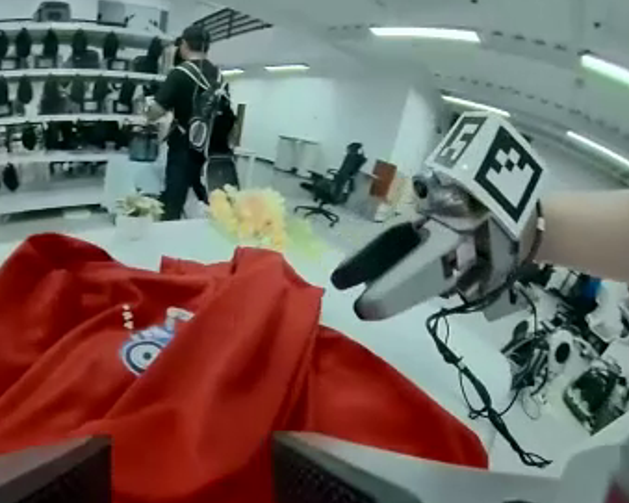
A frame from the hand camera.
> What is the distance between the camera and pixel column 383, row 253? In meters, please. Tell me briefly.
Approximately 0.30 m.
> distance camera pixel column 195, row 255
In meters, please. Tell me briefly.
0.42 m.
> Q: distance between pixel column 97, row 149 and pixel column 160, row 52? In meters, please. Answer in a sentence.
They're about 1.16 m apart.
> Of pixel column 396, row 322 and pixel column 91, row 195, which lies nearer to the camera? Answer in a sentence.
Pixel column 396, row 322 is in front.
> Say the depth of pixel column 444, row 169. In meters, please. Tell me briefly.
Maybe 0.25 m.
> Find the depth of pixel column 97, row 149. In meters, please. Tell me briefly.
Looks like 2.17 m.
